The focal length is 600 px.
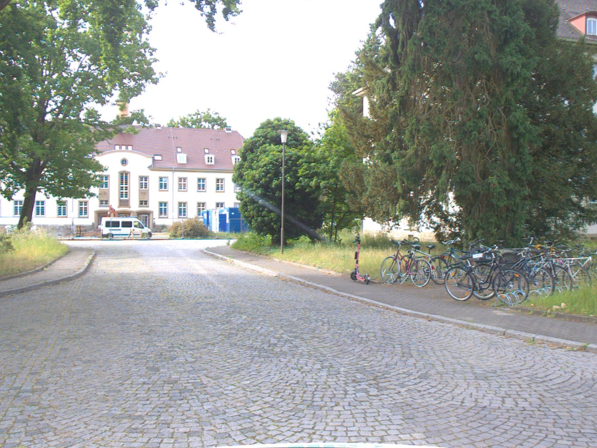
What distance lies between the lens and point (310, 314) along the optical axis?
10.4 meters

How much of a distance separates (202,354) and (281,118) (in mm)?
26554

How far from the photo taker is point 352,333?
8517 mm

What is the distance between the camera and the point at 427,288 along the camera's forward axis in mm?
14796

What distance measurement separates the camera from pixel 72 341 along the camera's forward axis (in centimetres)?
806

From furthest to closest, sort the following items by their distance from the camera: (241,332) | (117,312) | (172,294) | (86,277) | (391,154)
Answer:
(391,154) → (86,277) → (172,294) → (117,312) → (241,332)

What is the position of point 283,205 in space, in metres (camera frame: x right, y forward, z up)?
(-0.69, 27.03, 0.80)

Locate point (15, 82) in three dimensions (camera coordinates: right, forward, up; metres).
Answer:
(-9.97, 21.30, 4.76)

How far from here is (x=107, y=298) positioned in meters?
13.0

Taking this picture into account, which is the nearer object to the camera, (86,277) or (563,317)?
(563,317)

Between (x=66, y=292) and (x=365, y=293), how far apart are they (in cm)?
698

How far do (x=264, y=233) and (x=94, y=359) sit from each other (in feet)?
79.0

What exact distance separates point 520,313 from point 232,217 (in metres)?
56.7

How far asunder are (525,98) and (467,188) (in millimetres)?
5322

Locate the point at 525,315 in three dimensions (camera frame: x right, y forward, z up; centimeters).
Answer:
(398, 1052, -153)

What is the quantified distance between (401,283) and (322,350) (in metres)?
8.70

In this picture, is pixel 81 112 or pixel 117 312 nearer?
pixel 117 312

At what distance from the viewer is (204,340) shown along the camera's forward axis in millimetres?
8010

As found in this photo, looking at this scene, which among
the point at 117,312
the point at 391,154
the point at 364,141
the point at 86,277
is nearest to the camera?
the point at 117,312

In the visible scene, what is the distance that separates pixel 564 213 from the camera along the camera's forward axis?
27502mm

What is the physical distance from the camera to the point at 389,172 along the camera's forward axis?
2192 centimetres

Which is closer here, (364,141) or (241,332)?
(241,332)

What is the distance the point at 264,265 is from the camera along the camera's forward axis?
22.7m
